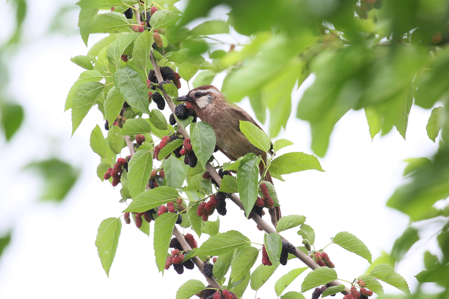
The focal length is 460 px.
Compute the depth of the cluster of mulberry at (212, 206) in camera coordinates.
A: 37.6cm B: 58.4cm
B
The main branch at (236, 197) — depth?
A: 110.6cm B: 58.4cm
B
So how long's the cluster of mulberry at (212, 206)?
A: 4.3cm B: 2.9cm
A
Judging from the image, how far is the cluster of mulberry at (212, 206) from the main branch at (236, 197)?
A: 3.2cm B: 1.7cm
A
